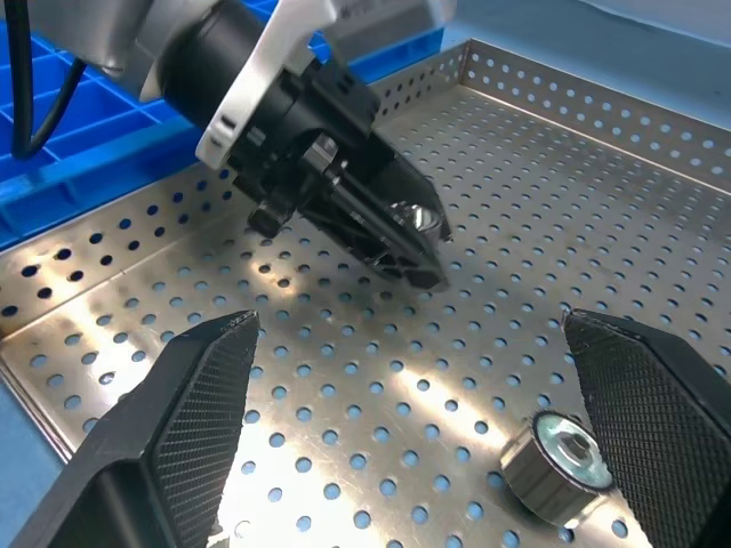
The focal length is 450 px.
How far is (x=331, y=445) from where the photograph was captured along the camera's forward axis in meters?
0.188

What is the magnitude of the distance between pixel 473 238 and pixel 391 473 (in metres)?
0.155

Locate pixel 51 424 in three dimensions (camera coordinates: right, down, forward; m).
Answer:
(-0.132, 0.065, 0.192)

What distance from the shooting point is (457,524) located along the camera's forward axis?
0.175m

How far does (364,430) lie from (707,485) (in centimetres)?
14.2

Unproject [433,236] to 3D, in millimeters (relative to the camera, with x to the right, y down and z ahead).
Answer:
(38, -19, 233)

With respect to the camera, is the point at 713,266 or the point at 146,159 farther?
the point at 713,266

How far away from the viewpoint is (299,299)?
23.8 cm

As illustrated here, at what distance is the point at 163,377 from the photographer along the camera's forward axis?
2.72 inches

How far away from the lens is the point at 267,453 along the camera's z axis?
0.186 metres

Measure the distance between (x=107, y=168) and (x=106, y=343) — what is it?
0.280ft

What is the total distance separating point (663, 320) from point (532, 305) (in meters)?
0.079

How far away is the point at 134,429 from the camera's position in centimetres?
6.0

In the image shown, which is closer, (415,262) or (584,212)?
(415,262)

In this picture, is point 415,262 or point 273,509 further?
point 415,262

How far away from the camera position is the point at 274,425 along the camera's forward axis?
193 mm

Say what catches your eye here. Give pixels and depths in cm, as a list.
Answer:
- loose roller [560,461]: 15.2 cm

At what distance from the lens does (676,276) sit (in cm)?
27.3
